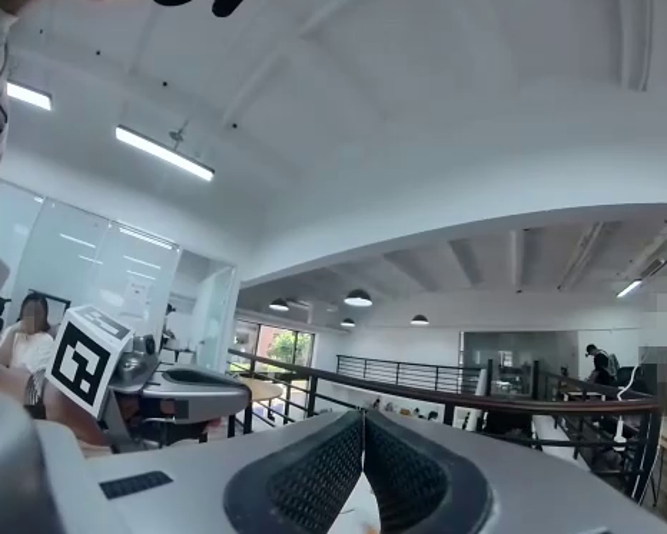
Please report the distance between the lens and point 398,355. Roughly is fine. about 679 cm
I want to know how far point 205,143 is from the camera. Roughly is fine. about 294 cm
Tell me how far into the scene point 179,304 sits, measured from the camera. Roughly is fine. about 502 cm
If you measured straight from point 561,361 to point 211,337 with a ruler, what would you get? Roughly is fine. about 840 cm
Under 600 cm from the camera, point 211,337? yes
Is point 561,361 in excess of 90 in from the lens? yes
